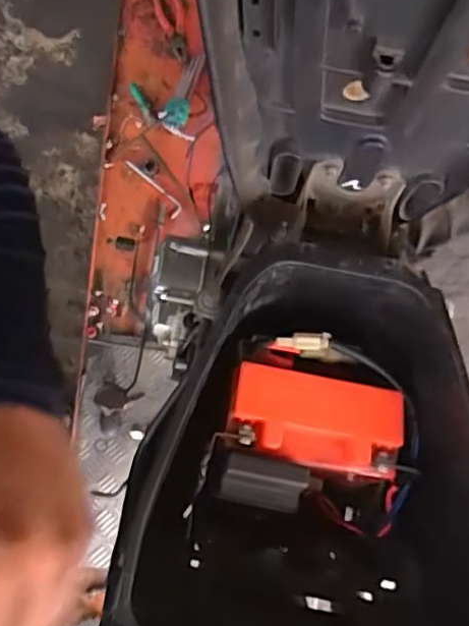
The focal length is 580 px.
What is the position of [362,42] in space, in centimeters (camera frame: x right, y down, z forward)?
(7.0, -15.1, 33.9)

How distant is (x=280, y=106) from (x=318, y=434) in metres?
0.22

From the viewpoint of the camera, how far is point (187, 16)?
47.89 inches

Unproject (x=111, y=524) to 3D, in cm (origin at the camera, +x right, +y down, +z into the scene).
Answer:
(-21.6, 36.7, 98.3)

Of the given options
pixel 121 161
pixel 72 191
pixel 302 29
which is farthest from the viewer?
pixel 72 191

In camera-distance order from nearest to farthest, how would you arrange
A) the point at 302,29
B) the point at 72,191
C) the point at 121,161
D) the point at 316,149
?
the point at 302,29 → the point at 316,149 → the point at 121,161 → the point at 72,191

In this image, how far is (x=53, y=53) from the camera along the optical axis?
1.61 meters

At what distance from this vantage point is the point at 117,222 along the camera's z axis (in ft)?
3.65

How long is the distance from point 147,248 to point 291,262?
711 mm

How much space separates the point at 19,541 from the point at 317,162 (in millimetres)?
312

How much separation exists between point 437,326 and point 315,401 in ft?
0.30

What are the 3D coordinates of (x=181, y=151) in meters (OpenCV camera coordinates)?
(-0.112, -0.325, 1.173)

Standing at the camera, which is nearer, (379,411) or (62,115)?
(379,411)

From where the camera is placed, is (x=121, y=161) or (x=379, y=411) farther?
(x=121, y=161)

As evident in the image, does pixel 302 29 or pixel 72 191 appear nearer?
pixel 302 29

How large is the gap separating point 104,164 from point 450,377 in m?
0.91

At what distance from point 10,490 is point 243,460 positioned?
0.18m

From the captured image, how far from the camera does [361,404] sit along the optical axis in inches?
16.27

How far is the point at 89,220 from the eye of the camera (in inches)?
61.07

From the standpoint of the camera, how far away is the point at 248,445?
0.40 metres

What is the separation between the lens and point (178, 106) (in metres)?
1.15

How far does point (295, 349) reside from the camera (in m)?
0.42

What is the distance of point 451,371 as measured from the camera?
15.69 inches
